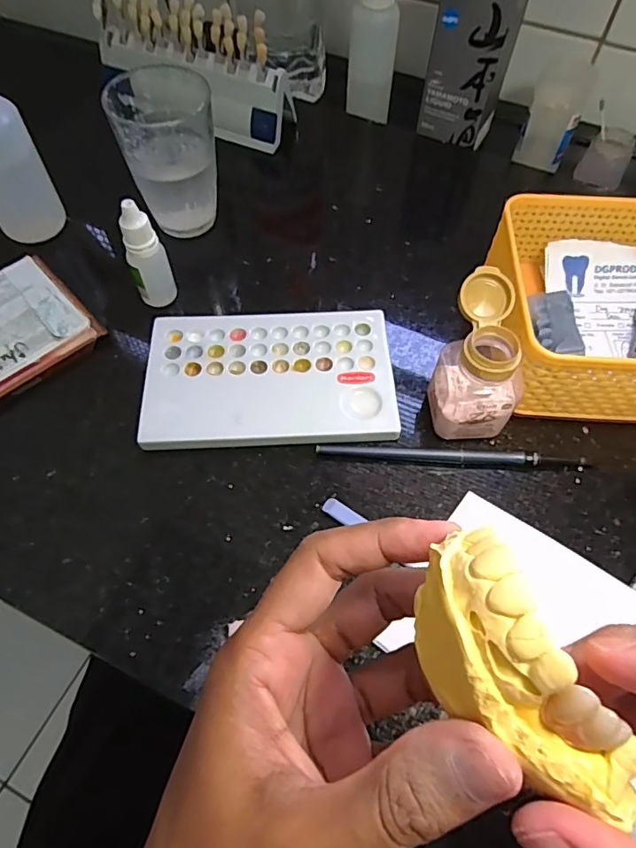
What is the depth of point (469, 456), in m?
0.303
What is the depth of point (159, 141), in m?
0.335
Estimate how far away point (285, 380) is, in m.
0.324
